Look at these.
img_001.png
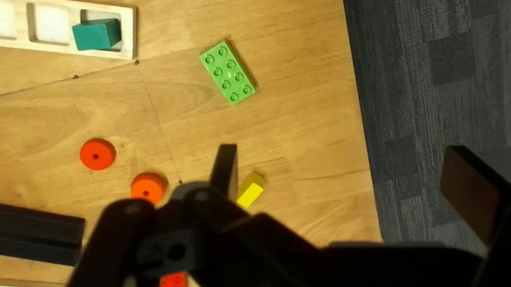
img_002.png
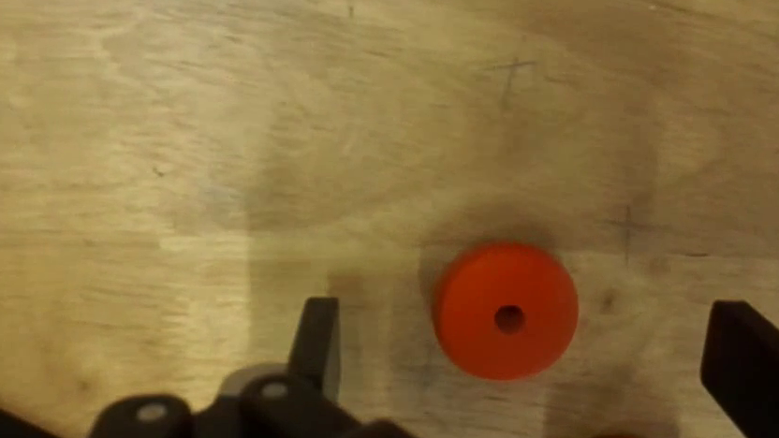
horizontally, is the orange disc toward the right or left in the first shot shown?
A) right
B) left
B)

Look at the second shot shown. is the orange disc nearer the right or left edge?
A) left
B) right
B)

